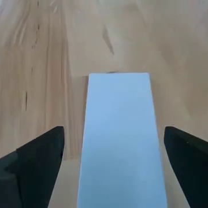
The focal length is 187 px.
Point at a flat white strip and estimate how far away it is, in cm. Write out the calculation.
Position in the image: (118, 133)
Edges: (82, 140), (158, 140)
Size in pixels = 158 - 82 = 76 px
Actual size: about 5.1 cm
Depth = focal length * actual size / size in pixels = 187 * 5.1 / 76 = 12.5 cm
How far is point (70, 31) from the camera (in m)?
0.21
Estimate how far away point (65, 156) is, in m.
0.13
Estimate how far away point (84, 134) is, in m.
0.13
